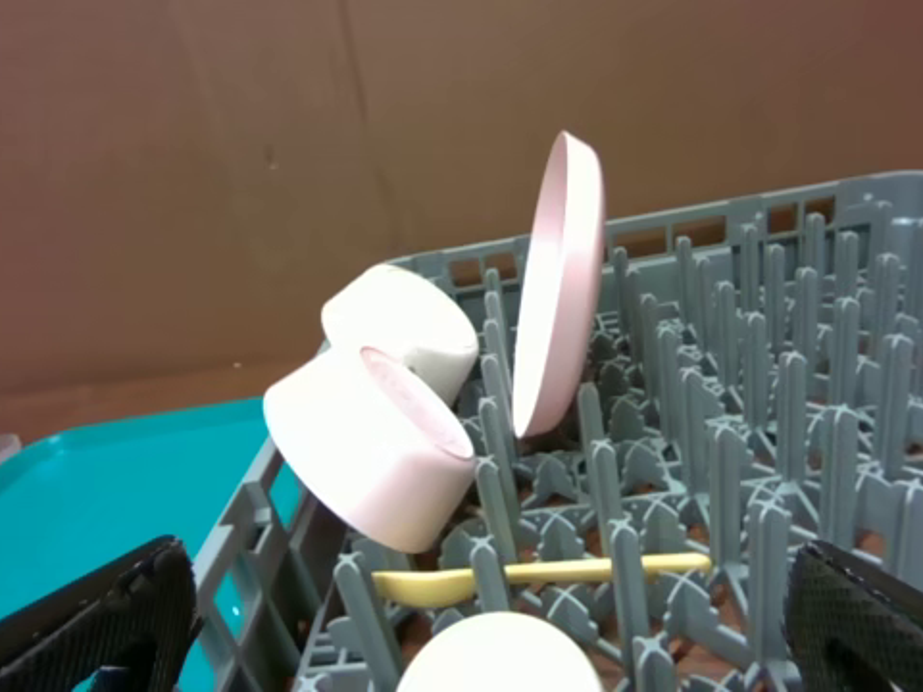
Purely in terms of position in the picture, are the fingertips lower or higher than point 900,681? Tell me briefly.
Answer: The fingertips are higher in the picture.
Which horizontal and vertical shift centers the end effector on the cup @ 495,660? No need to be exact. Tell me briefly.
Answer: Correction is 0.00 m to the right and 0.08 m down.
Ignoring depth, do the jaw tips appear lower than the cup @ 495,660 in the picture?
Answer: No.
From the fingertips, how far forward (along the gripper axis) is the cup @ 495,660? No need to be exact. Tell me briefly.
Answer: Approx. 0.04 m.
